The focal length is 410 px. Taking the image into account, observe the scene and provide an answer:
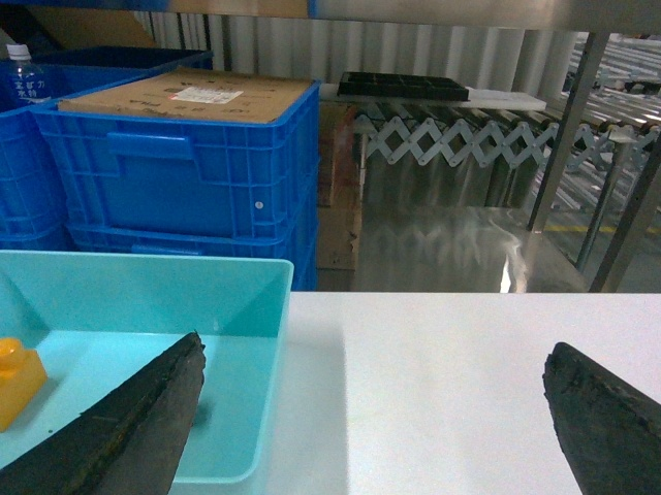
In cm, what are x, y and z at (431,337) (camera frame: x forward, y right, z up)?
(49.1, 11.2, -9.5)

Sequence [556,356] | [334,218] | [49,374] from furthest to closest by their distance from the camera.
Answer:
[334,218]
[49,374]
[556,356]

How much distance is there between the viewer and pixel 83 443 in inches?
2.58

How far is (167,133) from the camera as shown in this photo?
1.640 feet

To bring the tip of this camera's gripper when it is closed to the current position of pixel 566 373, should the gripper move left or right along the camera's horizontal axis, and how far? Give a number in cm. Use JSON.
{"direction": "right", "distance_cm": 4.3}

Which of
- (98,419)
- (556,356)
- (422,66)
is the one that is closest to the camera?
(98,419)

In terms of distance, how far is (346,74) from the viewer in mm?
1719

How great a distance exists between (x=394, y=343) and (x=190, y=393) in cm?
40.5

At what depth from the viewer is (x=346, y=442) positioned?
0.366 m

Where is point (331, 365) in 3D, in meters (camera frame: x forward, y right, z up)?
(0.442, -0.006, -0.115)

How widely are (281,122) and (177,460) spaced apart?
47.0cm

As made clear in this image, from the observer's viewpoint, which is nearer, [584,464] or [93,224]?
[584,464]

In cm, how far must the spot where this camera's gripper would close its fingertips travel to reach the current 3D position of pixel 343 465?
29.0

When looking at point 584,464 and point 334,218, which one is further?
point 334,218

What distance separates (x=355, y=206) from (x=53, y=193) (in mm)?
632

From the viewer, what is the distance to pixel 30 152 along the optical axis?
52.7cm

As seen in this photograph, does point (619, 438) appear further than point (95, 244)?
No

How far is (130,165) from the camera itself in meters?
0.530

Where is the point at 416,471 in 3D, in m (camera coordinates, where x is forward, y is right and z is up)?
(0.346, 0.067, -0.180)

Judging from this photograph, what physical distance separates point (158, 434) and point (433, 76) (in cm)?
194.1

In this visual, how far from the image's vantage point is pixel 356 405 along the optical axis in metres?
0.400

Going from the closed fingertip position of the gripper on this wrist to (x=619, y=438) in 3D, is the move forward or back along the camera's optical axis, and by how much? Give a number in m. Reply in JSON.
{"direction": "back", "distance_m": 0.024}

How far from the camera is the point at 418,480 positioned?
341 mm

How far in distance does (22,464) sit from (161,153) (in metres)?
0.496

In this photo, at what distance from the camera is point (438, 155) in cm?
154.8

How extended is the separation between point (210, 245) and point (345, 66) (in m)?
1.641

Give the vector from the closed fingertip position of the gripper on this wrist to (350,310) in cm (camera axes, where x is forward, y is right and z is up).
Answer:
(42.1, 0.8, -4.4)
